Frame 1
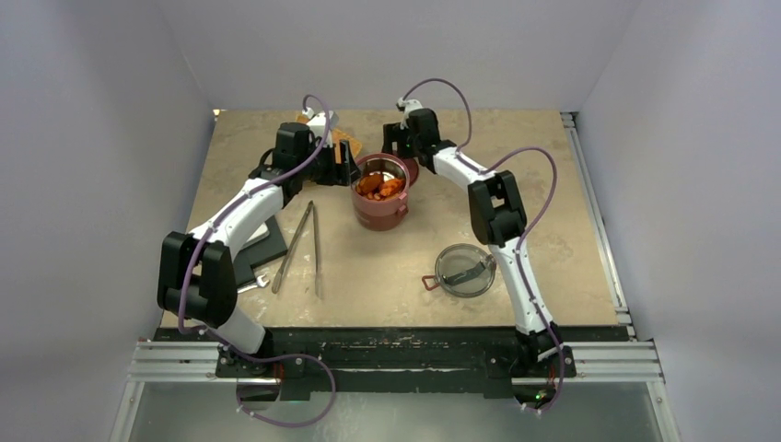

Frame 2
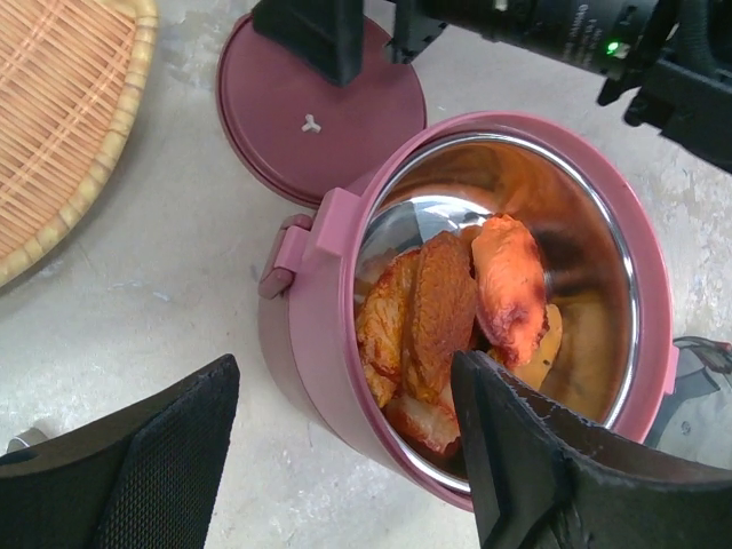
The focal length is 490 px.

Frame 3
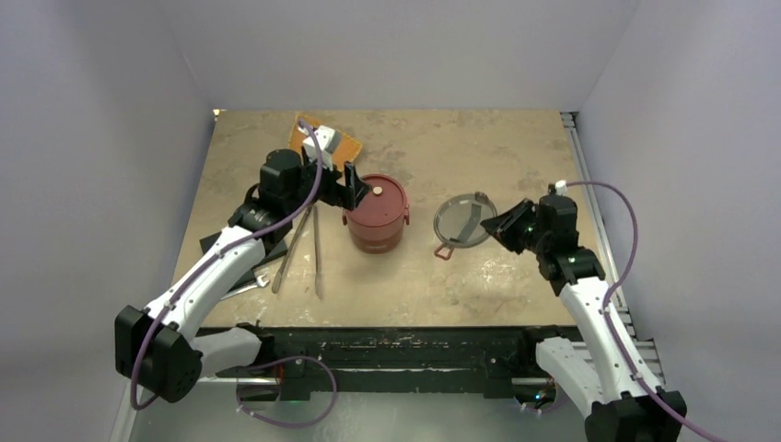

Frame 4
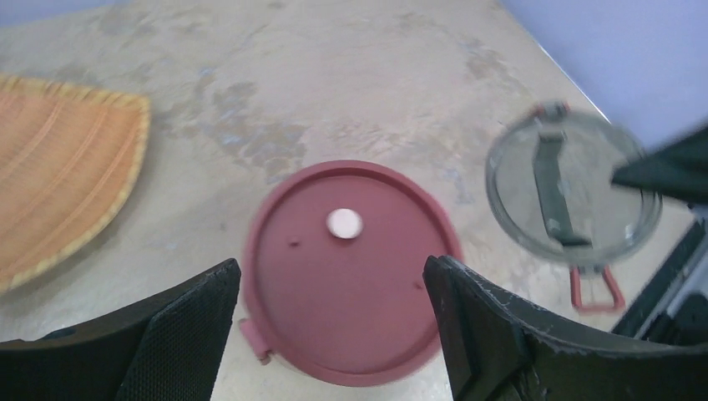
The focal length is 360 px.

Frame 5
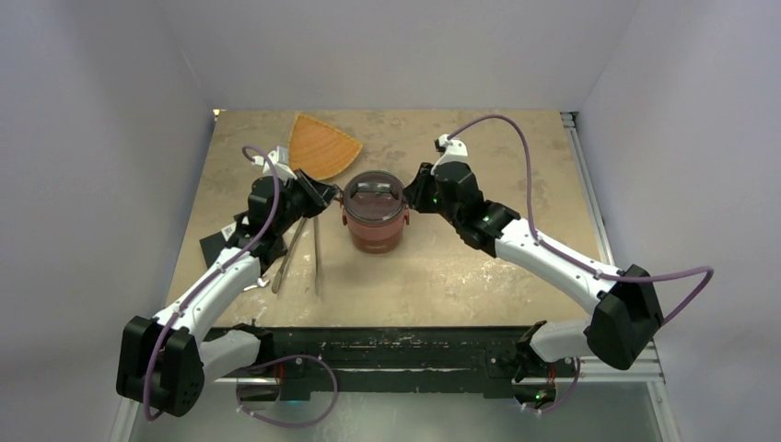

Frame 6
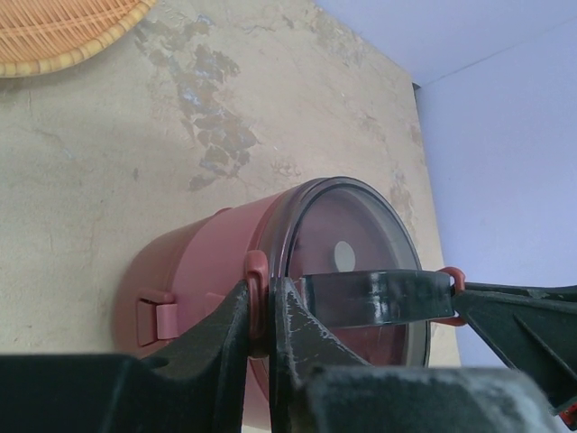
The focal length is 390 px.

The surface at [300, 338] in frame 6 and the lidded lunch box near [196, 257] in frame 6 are 14.4cm apart.
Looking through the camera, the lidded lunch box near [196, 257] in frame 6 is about 22.1cm away.
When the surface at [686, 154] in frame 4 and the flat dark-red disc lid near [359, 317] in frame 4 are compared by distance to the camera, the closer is the flat dark-red disc lid near [359, 317] in frame 4.
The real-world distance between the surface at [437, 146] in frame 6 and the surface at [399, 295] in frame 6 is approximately 76.5cm.
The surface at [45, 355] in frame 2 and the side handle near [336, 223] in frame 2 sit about 19.6cm from each other.
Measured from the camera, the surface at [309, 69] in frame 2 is 31.6cm away.
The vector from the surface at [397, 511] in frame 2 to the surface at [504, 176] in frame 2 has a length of 22.6cm.
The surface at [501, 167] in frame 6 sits 77.7cm from the camera.
